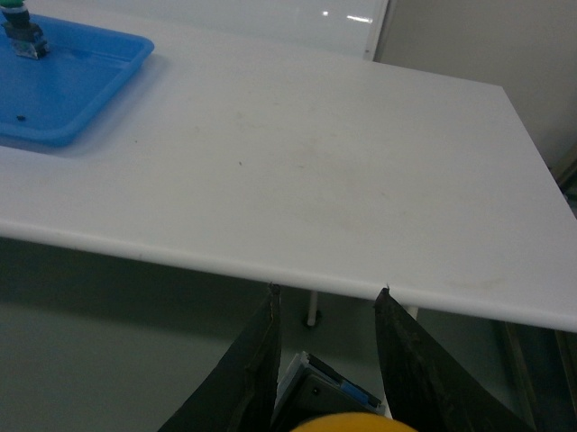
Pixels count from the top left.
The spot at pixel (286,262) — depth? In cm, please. approximately 35.2 centimetres
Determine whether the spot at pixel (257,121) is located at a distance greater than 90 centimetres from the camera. no
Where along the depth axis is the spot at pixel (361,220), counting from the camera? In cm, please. approximately 40.3 centimetres
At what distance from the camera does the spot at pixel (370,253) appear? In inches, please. approximately 14.8 inches
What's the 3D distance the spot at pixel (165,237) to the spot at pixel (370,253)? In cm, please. approximately 20.6 centimetres
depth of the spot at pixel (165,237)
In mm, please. approximately 350 millimetres
